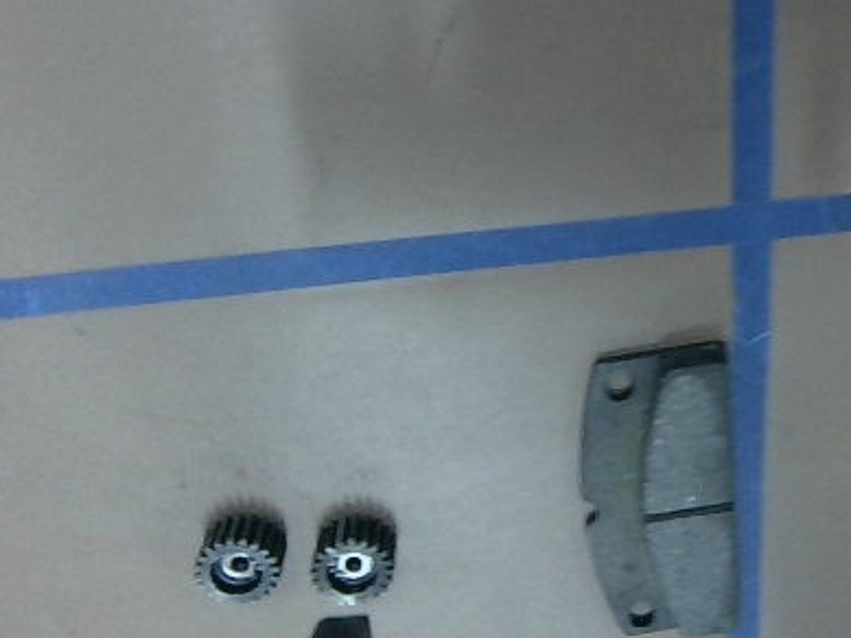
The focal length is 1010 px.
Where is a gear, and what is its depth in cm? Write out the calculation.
Position in the image: (246, 545)
Endpoints: (232, 602), (247, 514)
Size in the image = sqrt((247 - 232)^2 + (602 - 514)^2) = 89 px
Real size: about 2.3 cm
Depth = focal length * real size / size in the image = 1010 * 2.3 / 89 = 26.1 cm
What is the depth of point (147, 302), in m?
0.24
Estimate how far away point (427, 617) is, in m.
0.29
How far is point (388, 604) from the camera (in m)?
0.28
